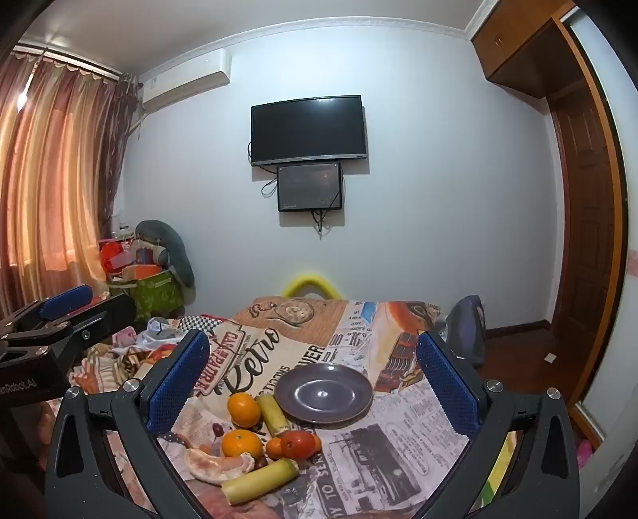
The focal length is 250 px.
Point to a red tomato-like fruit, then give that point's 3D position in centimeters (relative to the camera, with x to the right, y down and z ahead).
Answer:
(298, 443), at (-1.7, 24.4, 27.3)

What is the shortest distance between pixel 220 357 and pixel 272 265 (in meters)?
1.097

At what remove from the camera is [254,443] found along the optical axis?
288 mm

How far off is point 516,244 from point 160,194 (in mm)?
2781

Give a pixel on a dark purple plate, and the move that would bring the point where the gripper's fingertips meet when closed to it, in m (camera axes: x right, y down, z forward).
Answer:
[324, 393], offset (0.026, 0.226, 0.325)

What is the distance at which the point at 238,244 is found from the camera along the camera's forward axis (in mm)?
1640

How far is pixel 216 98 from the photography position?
1460mm

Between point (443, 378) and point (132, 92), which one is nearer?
point (443, 378)

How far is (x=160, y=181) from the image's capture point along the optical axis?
1637 mm

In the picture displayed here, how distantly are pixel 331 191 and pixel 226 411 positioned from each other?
1.275 metres

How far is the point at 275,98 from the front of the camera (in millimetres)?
1415

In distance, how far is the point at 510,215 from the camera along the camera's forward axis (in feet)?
4.371

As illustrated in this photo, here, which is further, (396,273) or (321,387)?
(396,273)

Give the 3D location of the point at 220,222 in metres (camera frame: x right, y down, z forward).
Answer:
(-0.630, -0.294, 1.627)

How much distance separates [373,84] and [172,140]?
62.01 inches

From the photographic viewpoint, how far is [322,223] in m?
1.538

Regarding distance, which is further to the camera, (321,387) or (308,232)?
(308,232)

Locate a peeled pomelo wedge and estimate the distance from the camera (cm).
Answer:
(217,465), 23.9 cm

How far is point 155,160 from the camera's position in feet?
5.296

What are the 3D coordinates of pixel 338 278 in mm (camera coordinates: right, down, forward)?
(178, 91, 1592)
